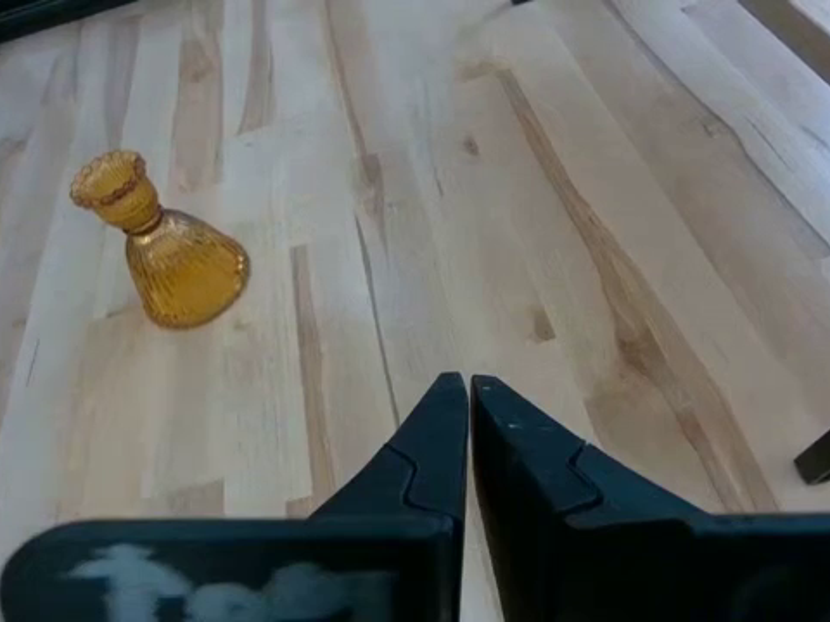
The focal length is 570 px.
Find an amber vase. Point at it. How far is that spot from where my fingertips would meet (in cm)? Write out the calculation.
Where the fingertips would meet: pixel (478, 407), depth ≈ 10.9 cm
Amber vase: pixel (187, 261), depth ≈ 31.3 cm
Ahead = object depth - fingertip depth = 31.3 - 10.9 = 20.4 cm
Right of the fingertips ≈ -14.2 cm
Down from the fingertips ≈ -4.6 cm
Total distance = sqrt(ahead^2 + right^2 + down^2) = sqrt(20.4^2 + (-14.2)^2 + (-4.6)^2) = 25.3 cm
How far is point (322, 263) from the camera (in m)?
0.34
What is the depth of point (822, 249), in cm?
27.9
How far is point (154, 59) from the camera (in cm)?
51.1
